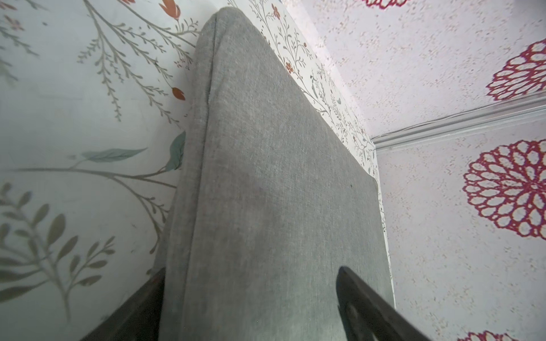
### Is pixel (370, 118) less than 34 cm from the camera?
nope

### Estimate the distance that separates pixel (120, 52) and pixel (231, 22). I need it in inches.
2.9 in

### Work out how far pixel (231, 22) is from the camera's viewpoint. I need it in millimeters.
138 mm

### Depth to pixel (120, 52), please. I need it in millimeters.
115 mm

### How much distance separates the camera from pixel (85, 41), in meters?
0.103 m

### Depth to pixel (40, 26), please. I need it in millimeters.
90 mm

